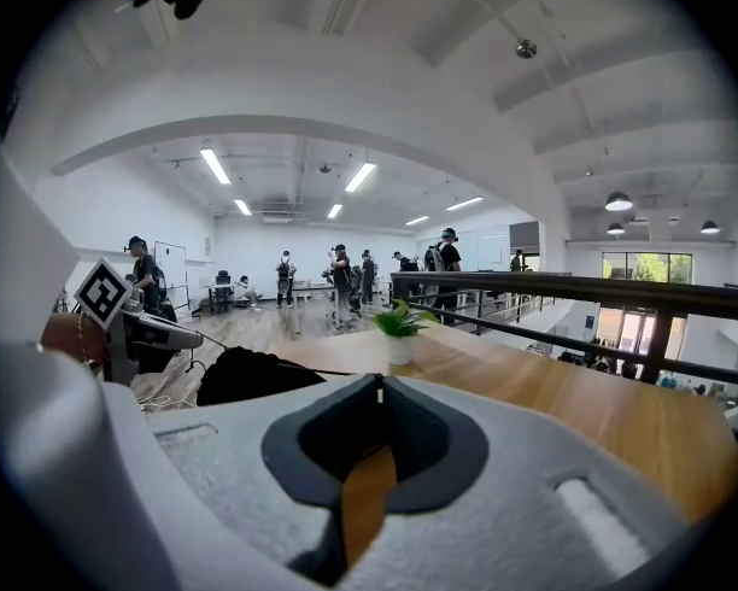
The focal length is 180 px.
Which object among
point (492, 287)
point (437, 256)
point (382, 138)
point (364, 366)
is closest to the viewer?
point (364, 366)

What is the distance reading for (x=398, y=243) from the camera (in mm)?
6024

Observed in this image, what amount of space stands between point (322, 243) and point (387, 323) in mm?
5467

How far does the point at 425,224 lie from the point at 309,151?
428.0 cm

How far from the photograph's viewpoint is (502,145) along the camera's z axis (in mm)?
1807

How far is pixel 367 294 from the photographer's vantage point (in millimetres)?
5109

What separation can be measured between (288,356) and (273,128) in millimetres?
1589

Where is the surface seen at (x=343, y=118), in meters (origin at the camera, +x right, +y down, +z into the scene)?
(-0.215, -1.347, 1.049)

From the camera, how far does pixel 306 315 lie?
13.609 feet

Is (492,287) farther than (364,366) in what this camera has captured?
Yes

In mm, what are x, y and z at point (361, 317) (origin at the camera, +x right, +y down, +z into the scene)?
(-169, 480, 3902)

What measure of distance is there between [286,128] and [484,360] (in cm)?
185.8

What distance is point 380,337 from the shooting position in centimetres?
77.3

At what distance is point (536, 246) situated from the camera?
342.9 centimetres

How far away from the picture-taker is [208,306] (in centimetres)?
430.0

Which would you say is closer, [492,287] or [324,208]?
[492,287]

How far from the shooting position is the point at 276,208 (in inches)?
191.64

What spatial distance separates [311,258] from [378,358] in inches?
210.01

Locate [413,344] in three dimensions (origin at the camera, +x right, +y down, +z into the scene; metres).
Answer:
(0.127, 0.143, 0.513)

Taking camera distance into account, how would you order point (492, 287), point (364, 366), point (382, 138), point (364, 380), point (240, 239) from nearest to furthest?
point (364, 380) → point (364, 366) → point (492, 287) → point (382, 138) → point (240, 239)

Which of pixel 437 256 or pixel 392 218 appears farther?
pixel 392 218

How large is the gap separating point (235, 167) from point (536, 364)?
5.093 metres

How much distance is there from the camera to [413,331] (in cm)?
49.6
